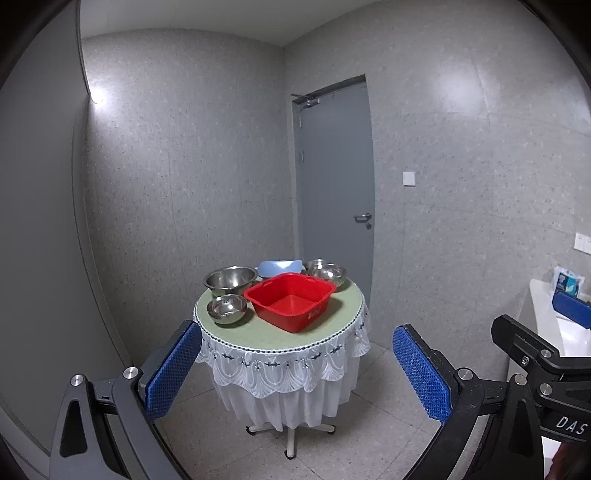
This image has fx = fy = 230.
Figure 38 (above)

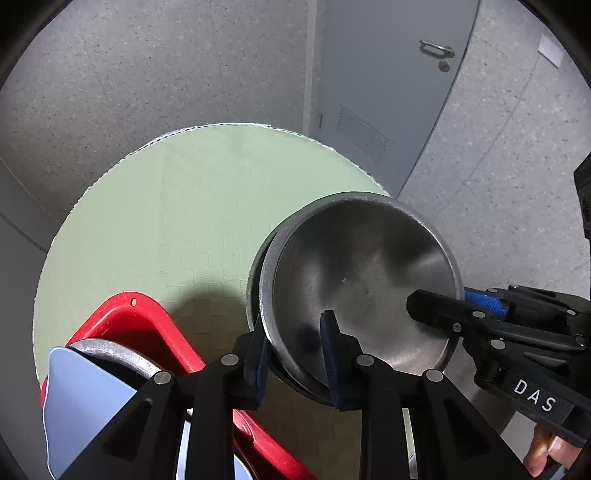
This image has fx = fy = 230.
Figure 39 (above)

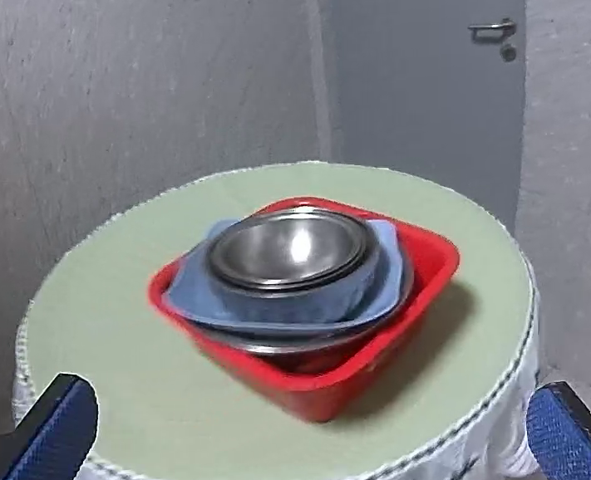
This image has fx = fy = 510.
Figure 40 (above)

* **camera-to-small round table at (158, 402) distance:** 0.5 m
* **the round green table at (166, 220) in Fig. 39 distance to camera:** 0.3 m
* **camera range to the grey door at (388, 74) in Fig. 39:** 0.8 m
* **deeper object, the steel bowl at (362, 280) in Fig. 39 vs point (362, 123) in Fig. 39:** point (362, 123) in Fig. 39
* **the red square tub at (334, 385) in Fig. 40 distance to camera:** 0.4 m
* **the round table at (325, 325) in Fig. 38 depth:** 0.7 m
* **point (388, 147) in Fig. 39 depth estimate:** 1.1 m
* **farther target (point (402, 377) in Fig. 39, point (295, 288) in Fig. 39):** point (295, 288) in Fig. 39
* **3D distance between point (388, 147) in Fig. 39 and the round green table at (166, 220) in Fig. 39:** 1.2 m
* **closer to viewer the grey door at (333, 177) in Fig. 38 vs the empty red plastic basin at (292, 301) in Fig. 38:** the empty red plastic basin
